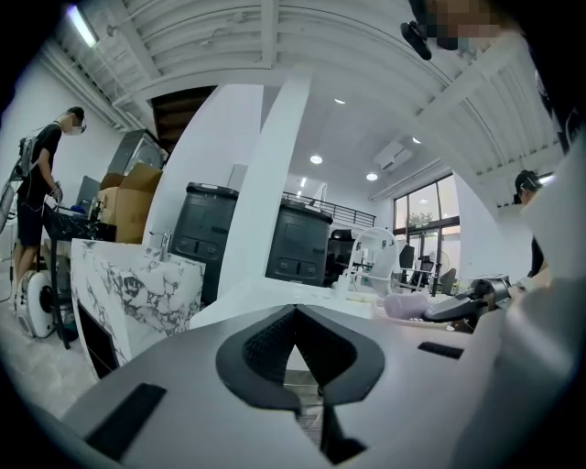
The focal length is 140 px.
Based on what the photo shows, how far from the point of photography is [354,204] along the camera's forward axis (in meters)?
6.82

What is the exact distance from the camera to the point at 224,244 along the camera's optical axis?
3.231 feet

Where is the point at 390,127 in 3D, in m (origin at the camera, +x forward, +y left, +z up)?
(3.600, -3.517, 3.903)

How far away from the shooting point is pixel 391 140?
13.312 feet

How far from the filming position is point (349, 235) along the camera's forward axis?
1933mm

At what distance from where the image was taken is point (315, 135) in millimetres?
4810

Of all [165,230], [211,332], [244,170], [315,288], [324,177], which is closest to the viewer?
[211,332]

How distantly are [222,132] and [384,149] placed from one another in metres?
5.98

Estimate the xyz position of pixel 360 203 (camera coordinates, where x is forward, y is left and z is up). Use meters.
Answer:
(6.865, -3.601, 1.708)

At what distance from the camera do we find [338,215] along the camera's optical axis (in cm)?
669.5

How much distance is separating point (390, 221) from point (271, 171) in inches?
317.03

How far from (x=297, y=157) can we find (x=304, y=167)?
634mm

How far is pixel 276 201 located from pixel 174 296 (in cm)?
63.8

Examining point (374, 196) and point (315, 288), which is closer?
point (315, 288)

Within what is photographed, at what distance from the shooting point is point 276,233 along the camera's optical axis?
3.293 ft

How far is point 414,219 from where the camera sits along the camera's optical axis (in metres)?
5.13

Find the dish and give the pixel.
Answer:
[408,306]

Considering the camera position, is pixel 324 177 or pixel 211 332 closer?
pixel 211 332
